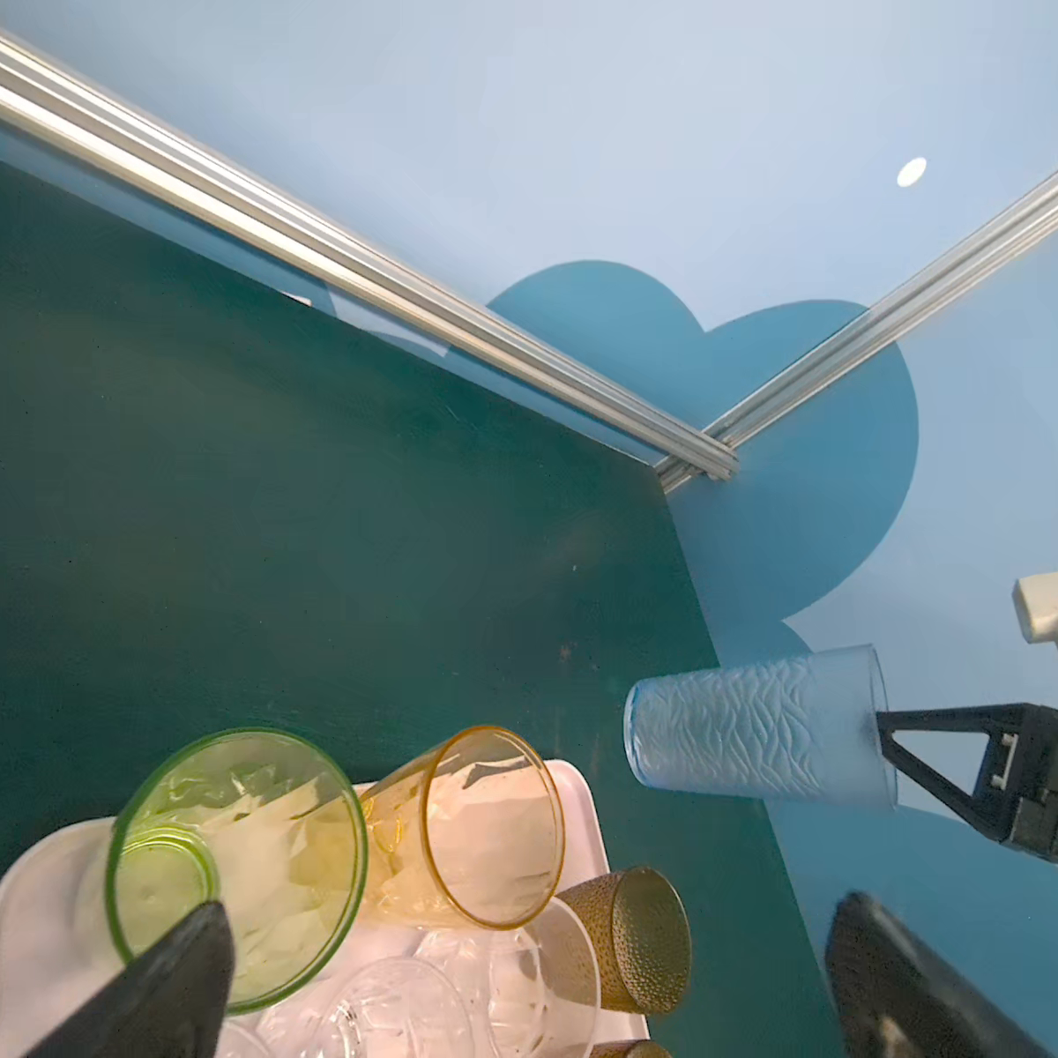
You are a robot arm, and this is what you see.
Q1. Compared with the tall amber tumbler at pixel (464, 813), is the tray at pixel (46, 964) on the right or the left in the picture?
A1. left

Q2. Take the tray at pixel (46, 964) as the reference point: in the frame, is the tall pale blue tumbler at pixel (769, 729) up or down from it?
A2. up

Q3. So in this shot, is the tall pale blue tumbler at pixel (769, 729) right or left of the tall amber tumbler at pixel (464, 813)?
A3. right

